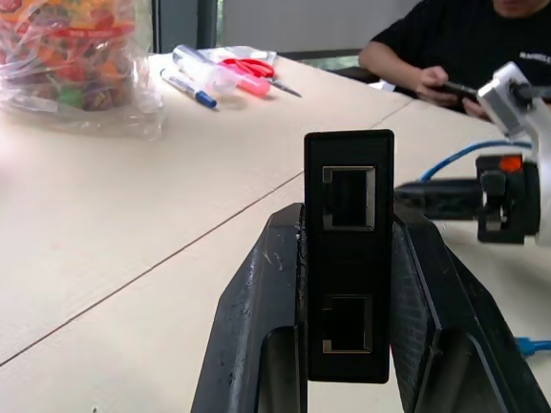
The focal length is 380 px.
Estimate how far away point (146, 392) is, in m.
0.179
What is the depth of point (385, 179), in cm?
8.1
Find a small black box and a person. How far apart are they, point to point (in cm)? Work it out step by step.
Small black box: at (349, 242), depth ≈ 8.2 cm
Person: at (506, 32), depth ≈ 87.7 cm
Gap in the image plane ≈ 59.3 cm
Depth gap = 87.7 - 8.2 = 79.5 cm
Distance = √(gap in the image plane² + depth gap²) = √(59.3² + 79.5²) = 99.2 cm
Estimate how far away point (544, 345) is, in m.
0.231
